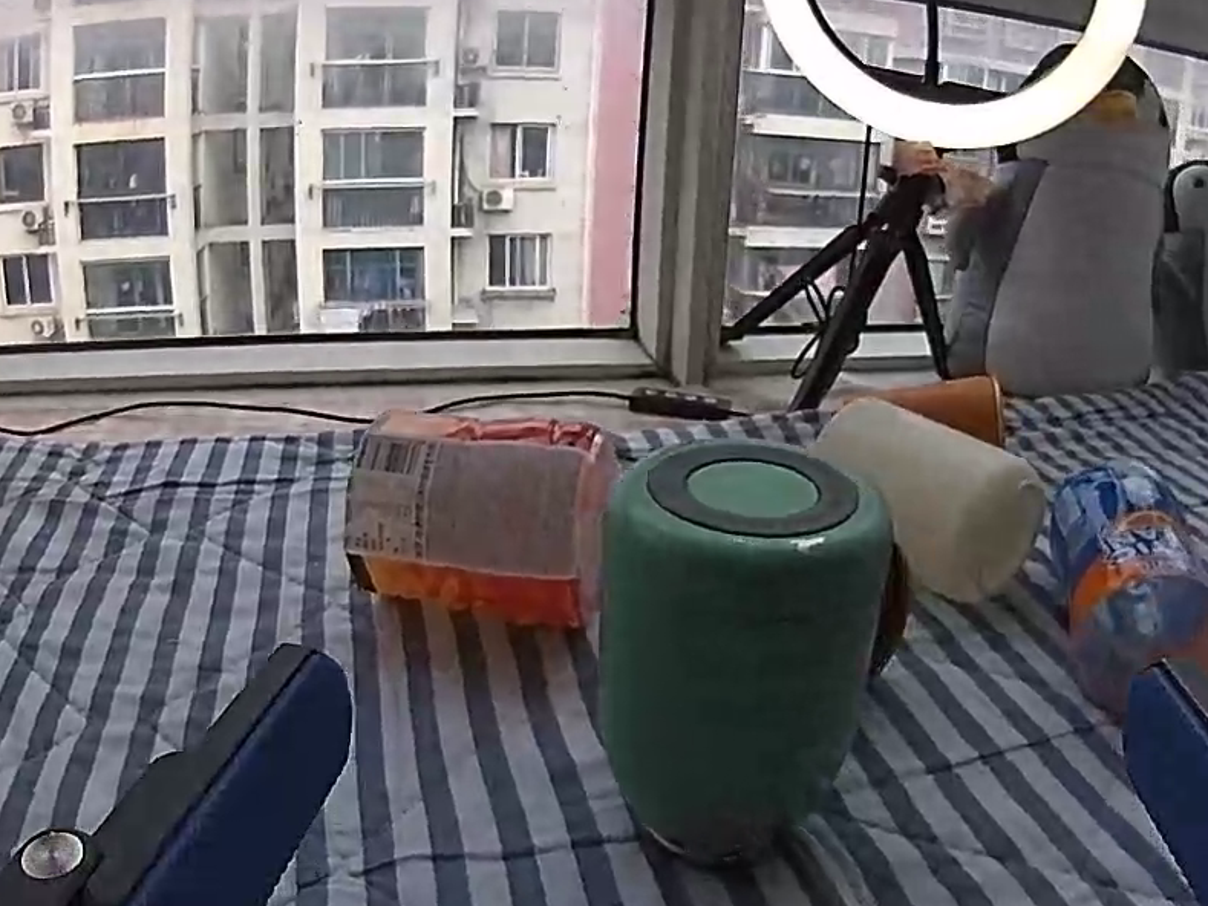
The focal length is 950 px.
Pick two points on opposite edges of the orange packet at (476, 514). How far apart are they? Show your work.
Real size ≈ 7.7 cm
Opposite edges: (461, 611), (492, 419)
Size in the image = √((492 − 461)² + (611 − 419)²) = 194 px
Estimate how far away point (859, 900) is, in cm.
24.8
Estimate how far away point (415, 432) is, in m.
0.362
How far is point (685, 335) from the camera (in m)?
0.704
